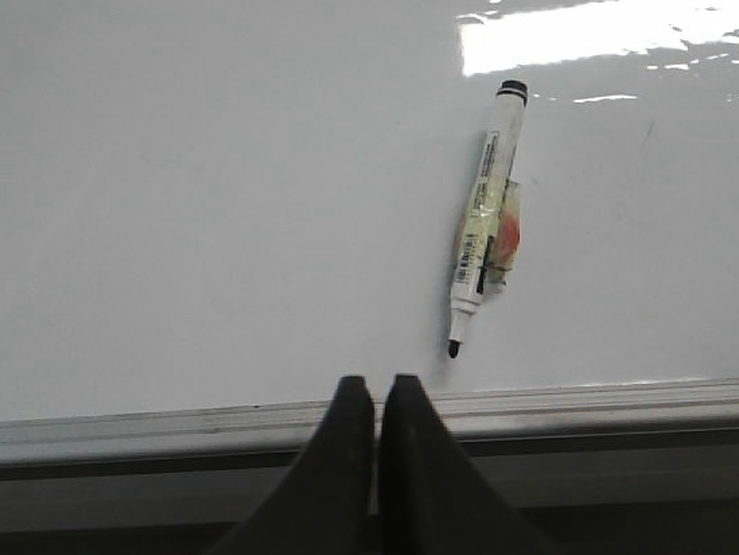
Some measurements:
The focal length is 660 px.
If you stretched a string from the surface at (602, 208) straight to the surface at (343, 474), how long would it be? [cm] Number only. 28.0
If you stretched a string from the surface at (501, 267) straight to the surface at (718, 427), how long would it be? [cm] Number only. 11.9
If you stretched a string from the surface at (403, 453) straight to the surface at (727, 249), how long would it be? [cm] Number only. 28.8
Which is more close to camera, the surface at (602, 208) or the surface at (403, 453)? surface at (403, 453)
Along the viewing direction, how far away is the surface at (718, 427)? [cm] Number only. 30.4
What's the distance from my viewpoint to the surface at (501, 267)? [cm] Number only. 31.8
The surface at (343, 474) — depth? [cm] Number only. 8.3
How far is the surface at (727, 249) from me, looking through this camera? [cm] Number only. 32.0
